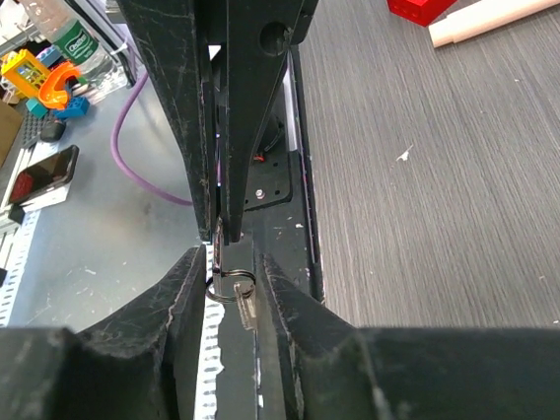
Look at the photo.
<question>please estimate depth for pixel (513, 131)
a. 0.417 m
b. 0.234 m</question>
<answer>a. 0.417 m</answer>
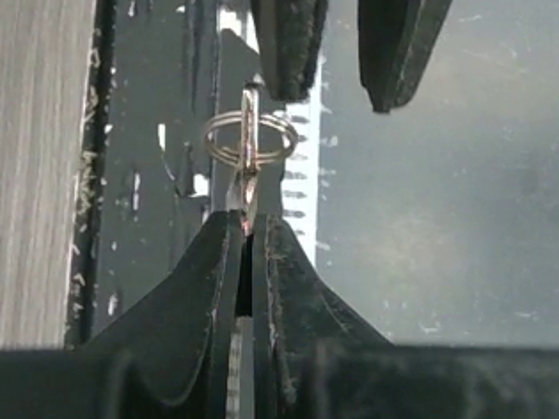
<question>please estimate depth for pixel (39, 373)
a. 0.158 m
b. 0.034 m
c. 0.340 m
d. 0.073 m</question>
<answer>b. 0.034 m</answer>
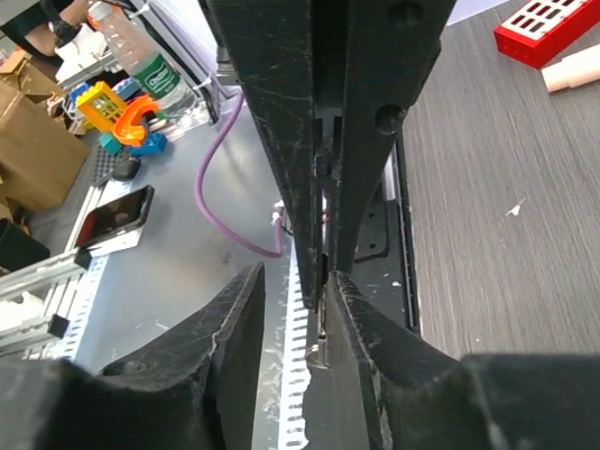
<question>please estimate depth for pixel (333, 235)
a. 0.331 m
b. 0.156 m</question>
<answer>b. 0.156 m</answer>
